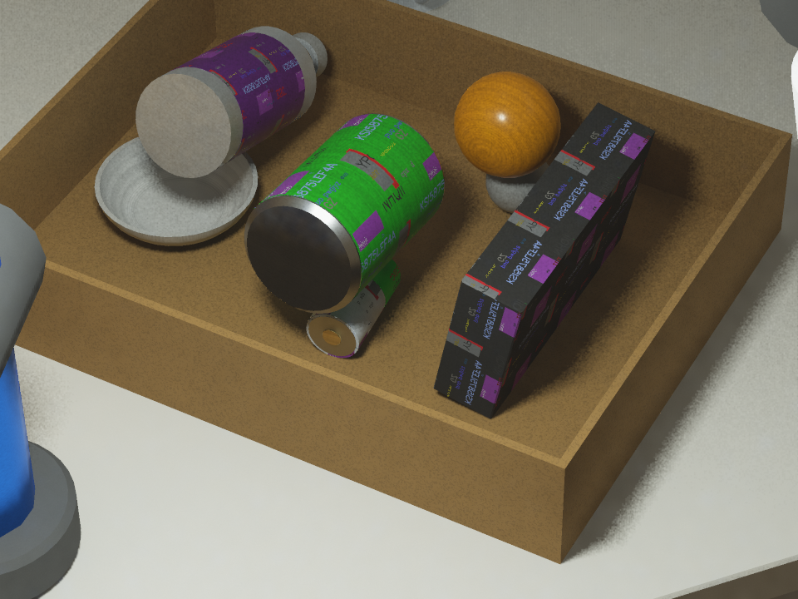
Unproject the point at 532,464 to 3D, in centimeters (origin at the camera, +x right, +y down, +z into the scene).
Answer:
(6.9, 8.5, 141.0)

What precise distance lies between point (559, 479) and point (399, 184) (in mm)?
213

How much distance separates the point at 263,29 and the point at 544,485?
1.246 ft

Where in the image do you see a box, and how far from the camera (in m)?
(542, 260), 1.481 m

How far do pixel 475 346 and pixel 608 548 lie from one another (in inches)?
5.22

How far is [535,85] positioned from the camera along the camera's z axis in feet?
5.198

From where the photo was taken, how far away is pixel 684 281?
149.9 cm

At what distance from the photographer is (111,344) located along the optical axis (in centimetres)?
152.8

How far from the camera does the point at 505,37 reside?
1776mm

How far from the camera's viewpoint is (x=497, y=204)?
163.5cm

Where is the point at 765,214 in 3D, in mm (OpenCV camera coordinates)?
(215, -50, 1595)

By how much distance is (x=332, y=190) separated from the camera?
1493 mm

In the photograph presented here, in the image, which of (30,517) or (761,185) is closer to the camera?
(30,517)

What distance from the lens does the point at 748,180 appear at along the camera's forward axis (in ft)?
5.320

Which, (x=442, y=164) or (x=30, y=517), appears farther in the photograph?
(x=442, y=164)

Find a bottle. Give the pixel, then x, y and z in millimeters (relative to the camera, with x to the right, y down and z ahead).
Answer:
(229, 99), at (-97, -114, 1559)

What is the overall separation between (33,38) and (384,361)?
0.380 metres

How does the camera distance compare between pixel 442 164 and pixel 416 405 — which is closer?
pixel 416 405

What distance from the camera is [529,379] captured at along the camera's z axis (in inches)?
60.89
